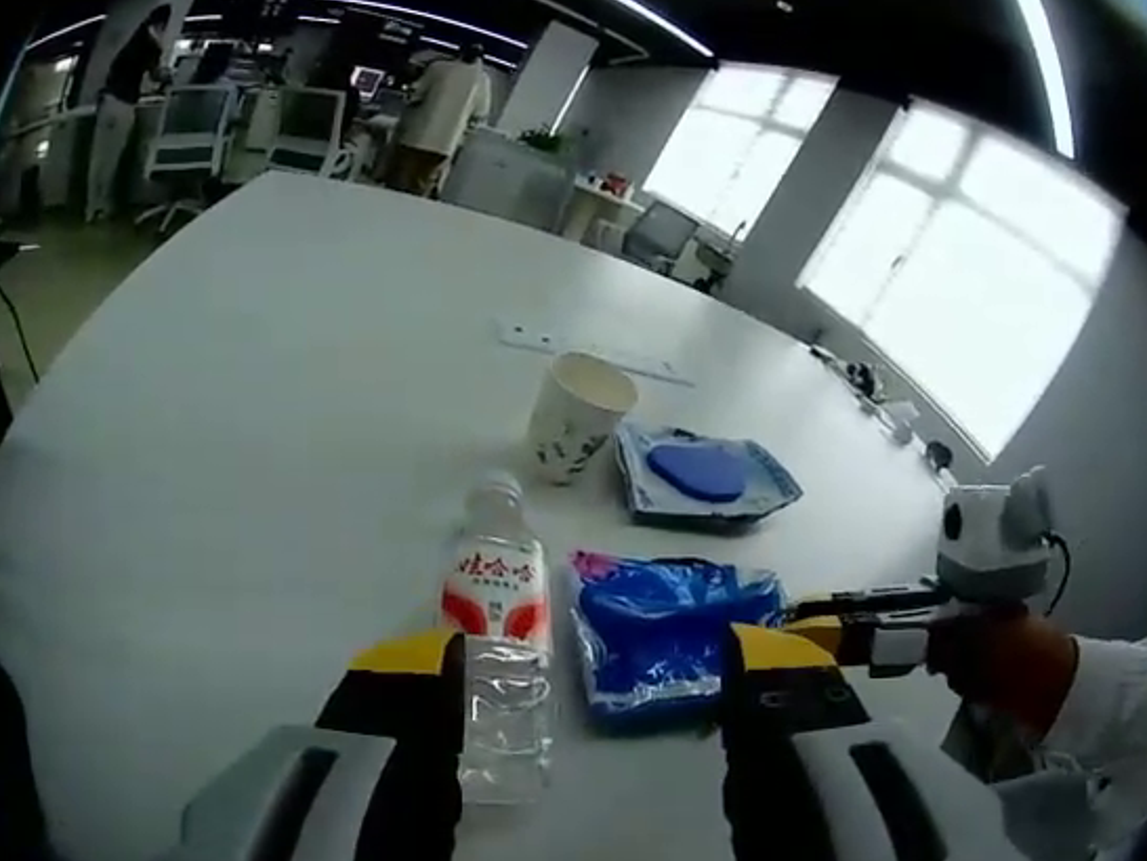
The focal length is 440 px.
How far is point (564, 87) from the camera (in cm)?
433.2
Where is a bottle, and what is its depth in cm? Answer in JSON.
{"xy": [492, 599], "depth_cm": 17.1}
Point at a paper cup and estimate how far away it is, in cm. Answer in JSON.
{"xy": [559, 421], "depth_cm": 29.4}
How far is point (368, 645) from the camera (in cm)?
17.6
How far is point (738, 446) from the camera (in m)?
0.474
